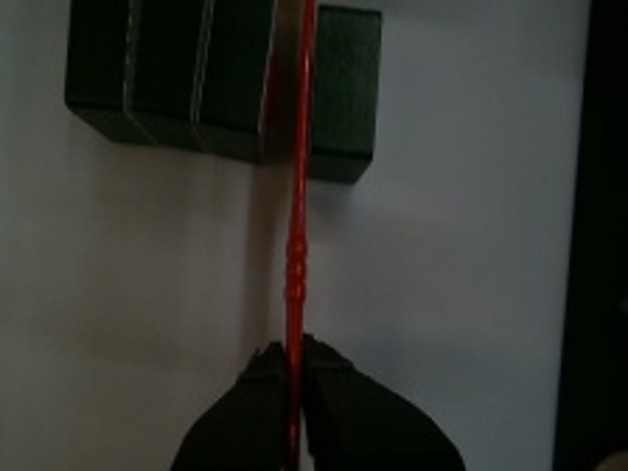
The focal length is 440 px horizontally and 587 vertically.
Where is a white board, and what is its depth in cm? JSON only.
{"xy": [79, 351], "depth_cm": 16.0}
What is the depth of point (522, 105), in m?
0.156
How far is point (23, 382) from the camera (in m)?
0.161
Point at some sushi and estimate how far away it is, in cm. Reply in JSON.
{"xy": [178, 49], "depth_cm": 12.3}
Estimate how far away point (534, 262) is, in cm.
15.6
